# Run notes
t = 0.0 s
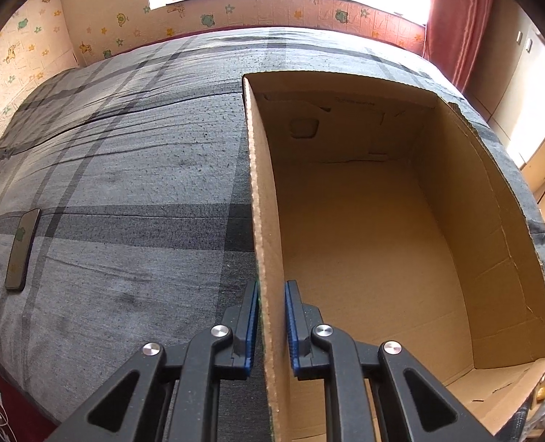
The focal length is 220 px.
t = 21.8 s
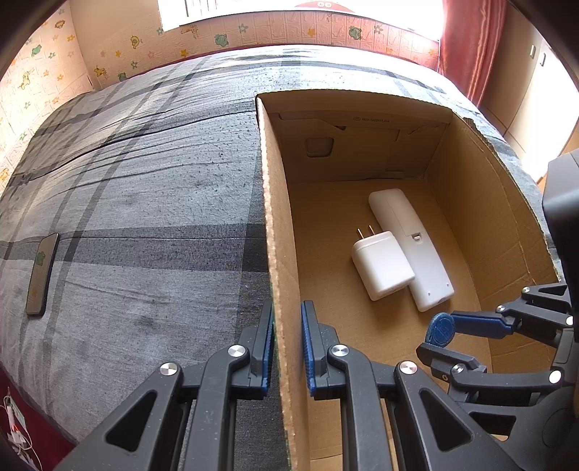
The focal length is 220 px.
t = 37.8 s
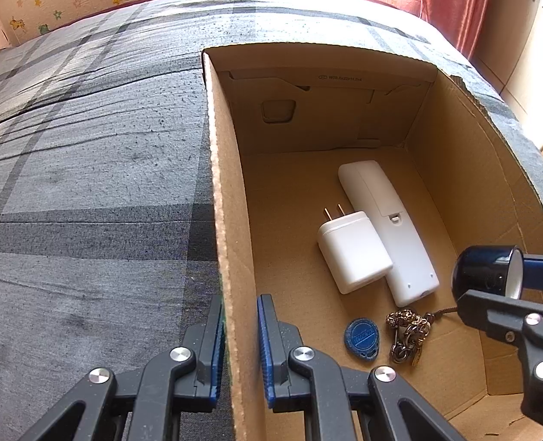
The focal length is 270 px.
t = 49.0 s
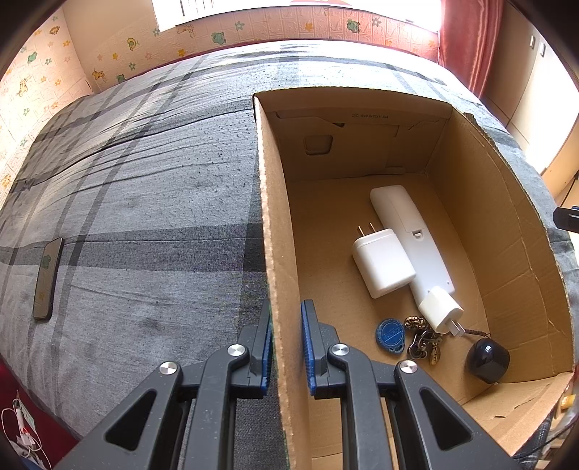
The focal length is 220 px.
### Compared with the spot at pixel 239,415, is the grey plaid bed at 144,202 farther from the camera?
yes

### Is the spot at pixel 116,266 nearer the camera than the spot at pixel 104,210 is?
yes

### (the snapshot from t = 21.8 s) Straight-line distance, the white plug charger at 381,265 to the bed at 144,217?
271 millimetres

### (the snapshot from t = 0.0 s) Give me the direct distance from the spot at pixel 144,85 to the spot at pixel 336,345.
627 millimetres

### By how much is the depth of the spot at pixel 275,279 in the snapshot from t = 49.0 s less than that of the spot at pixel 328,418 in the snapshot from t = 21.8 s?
56 millimetres

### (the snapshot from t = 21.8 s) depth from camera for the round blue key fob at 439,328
129 millimetres

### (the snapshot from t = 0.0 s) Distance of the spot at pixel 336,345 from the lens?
69 millimetres

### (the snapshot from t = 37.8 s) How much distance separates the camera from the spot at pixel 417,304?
187 millimetres

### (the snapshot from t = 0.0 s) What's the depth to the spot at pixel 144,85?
420 millimetres

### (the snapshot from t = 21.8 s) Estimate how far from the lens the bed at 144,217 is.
240 millimetres

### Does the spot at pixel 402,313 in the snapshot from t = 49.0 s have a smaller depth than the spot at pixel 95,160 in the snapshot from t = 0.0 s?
yes

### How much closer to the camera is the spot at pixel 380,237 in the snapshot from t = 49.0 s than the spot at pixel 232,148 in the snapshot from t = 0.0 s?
96 millimetres

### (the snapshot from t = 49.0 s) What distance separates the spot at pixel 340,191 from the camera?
238 millimetres

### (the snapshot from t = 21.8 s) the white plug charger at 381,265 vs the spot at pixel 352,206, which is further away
the spot at pixel 352,206

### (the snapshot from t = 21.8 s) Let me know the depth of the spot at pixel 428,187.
245 millimetres

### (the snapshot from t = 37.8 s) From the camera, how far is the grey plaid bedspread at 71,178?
235 millimetres

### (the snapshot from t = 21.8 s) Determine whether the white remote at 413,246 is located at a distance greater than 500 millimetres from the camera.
no

